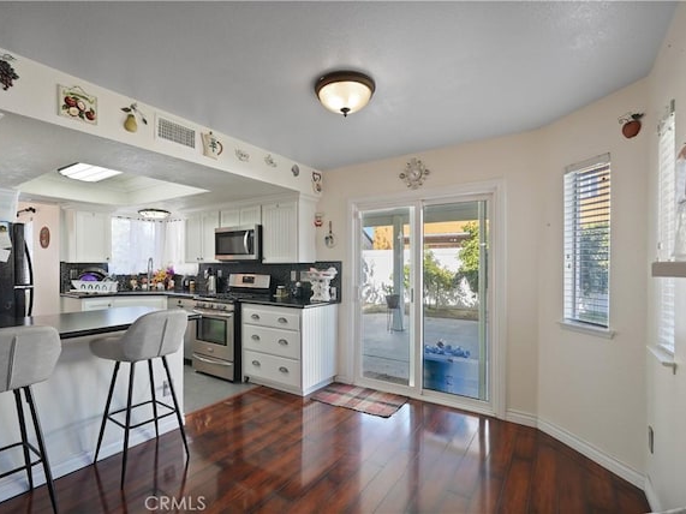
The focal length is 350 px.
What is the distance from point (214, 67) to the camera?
1.89m

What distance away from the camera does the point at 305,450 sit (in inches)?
96.5

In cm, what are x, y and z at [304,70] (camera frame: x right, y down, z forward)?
(-22, -103, 193)

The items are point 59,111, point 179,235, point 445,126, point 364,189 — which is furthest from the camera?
point 179,235

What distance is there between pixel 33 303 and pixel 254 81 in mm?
4529

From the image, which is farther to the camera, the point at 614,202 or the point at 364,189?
the point at 364,189

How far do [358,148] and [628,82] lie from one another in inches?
75.7

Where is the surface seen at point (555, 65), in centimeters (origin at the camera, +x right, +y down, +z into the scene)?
(115, -104, 196)

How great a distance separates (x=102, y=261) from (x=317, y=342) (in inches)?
139

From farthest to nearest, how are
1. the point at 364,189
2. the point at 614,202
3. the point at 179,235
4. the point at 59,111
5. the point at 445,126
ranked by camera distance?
1. the point at 179,235
2. the point at 364,189
3. the point at 445,126
4. the point at 614,202
5. the point at 59,111

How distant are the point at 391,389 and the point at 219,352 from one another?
76.1 inches

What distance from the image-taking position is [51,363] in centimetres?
169

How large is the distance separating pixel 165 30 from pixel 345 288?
9.29 ft

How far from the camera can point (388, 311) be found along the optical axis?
3.70 metres

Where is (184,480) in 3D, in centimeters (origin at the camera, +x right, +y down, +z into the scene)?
(-96, 135, 207)

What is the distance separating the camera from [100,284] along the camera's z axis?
15.4 ft

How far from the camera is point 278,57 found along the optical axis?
1.80 meters

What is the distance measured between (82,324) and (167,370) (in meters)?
0.61

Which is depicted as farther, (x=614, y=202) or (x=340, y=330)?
(x=340, y=330)

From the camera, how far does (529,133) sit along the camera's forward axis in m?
2.93

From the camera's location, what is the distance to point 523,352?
2.95 metres

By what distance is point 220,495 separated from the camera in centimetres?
196

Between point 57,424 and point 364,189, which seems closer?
point 57,424
